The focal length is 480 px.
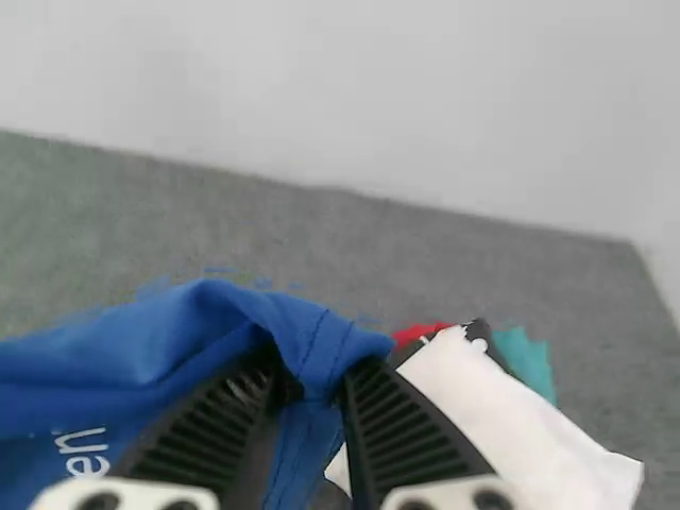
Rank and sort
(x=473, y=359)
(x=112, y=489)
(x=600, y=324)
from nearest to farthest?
1. (x=112, y=489)
2. (x=473, y=359)
3. (x=600, y=324)

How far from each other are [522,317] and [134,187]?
0.416m

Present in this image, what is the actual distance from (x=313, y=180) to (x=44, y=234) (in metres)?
0.275

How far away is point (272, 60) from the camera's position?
48.1cm

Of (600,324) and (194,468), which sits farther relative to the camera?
(600,324)

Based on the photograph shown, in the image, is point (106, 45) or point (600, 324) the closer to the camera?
point (106, 45)

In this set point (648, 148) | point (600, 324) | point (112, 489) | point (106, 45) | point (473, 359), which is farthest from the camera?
point (648, 148)

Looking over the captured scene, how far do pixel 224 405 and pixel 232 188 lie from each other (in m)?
0.446

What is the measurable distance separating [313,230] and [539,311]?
25.3cm

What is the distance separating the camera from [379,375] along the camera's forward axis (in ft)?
0.357

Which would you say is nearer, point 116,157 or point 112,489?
point 112,489

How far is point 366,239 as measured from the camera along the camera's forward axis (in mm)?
514

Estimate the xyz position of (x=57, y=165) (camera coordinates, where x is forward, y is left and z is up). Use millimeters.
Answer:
(481, 292, 90)

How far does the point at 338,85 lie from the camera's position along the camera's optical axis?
50.3 cm

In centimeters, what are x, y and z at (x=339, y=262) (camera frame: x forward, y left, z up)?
(48.5, 1.1, -0.8)

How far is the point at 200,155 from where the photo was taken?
548 mm

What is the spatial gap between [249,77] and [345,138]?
0.407 feet

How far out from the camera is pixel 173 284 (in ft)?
1.395

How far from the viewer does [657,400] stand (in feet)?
1.536

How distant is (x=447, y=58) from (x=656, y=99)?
243 mm

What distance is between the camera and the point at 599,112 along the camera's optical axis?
539mm

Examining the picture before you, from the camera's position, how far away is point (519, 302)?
0.508 meters

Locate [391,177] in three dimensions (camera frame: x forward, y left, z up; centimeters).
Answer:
(59.5, -5.1, 9.6)
